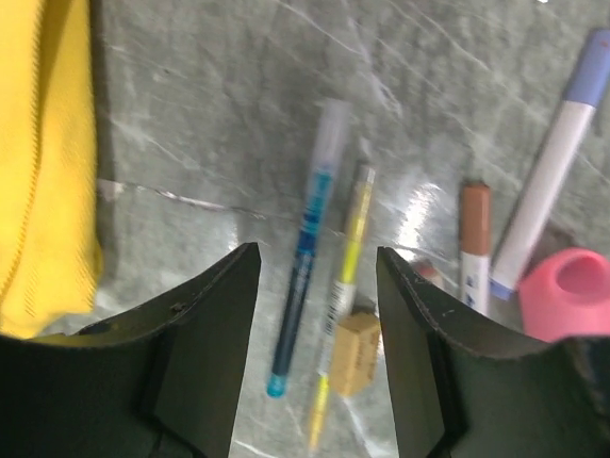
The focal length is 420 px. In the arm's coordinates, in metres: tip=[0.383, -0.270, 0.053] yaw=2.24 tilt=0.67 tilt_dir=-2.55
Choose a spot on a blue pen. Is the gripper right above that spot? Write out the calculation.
Blue pen: pixel (305, 288)
Spot straight below the gripper: (316, 230)
Error right in the image ≈ -0.005 m
Error up in the image ≈ -0.028 m
Image right, in the arm's axes = (cos(yaw), sin(yaw)) = (cos(2.24), sin(2.24)) = (-0.620, 0.784)
Image up, in the arm's axes = (-sin(yaw), cos(yaw)) = (-0.784, -0.620)
Move = error right * image right + error up * image up = -0.005 * (-0.620, 0.784) + (-0.028) * (-0.784, -0.620) = (0.025, 0.013) m
Target = tip + move = (0.383, -0.270) + (0.025, 0.013) = (0.408, -0.257) m
Distance to move = sqrt(0.025^2 + 0.013^2) = 0.028 m
Lined up (within 0.02 m)? 0.028 >= 0.02, so no
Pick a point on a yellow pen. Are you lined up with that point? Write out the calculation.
Yellow pen: pixel (346, 266)
Spot straight below the gripper: (316, 230)
Error right in the image ≈ 0.013 m
Error up in the image ≈ -0.017 m
Image right, in the arm's axes = (cos(yaw), sin(yaw)) = (cos(2.24), sin(2.24)) = (-0.620, 0.784)
Image up, in the arm's axes = (-sin(yaw), cos(yaw)) = (-0.784, -0.620)
Move = error right * image right + error up * image up = 0.013 * (-0.620, 0.784) + (-0.017) * (-0.784, -0.620) = (0.005, 0.021) m
Target = tip + move = (0.383, -0.270) + (0.005, 0.021) = (0.388, -0.249) m
Distance to move = sqrt(0.005^2 + 0.021^2) = 0.022 m
Lined up (within 0.02 m)? 0.022 >= 0.02, so no
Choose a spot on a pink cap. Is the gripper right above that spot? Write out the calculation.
Pink cap: pixel (575, 293)
Spot straight below the gripper: (316, 230)
Error right in the image ≈ 0.105 m
Error up in the image ≈ -0.021 m
Image right, in the arm's axes = (cos(yaw), sin(yaw)) = (cos(2.24), sin(2.24)) = (-0.620, 0.784)
Image up, in the arm's axes = (-sin(yaw), cos(yaw)) = (-0.784, -0.620)
Move = error right * image right + error up * image up = 0.105 * (-0.620, 0.784) + (-0.021) * (-0.784, -0.620) = (-0.049, 0.095) m
Target = tip + move = (0.383, -0.270) + (-0.049, 0.095) = (0.334, -0.175) m
Distance to move = sqrt((-0.049)^2 + 0.095^2) = 0.107 m
Lined up (within 0.02 m)? 0.107 >= 0.02, so no
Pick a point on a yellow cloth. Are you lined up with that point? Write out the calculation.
Yellow cloth: pixel (37, 138)
Spot straight below the gripper: (316, 230)
Error right in the image ≈ -0.104 m
Error up in the image ≈ 0.040 m
Image right, in the arm's axes = (cos(yaw), sin(yaw)) = (cos(2.24), sin(2.24)) = (-0.620, 0.784)
Image up, in the arm's axes = (-sin(yaw), cos(yaw)) = (-0.784, -0.620)
Move = error right * image right + error up * image up = -0.104 * (-0.620, 0.784) + 0.040 * (-0.784, -0.620) = (0.033, -0.106) m
Target = tip + move = (0.383, -0.270) + (0.033, -0.106) = (0.416, -0.376) m
Distance to move = sqrt(0.033^2 + (-0.106)^2) = 0.111 m
Lined up (within 0.02 m)? 0.111 >= 0.02, so no
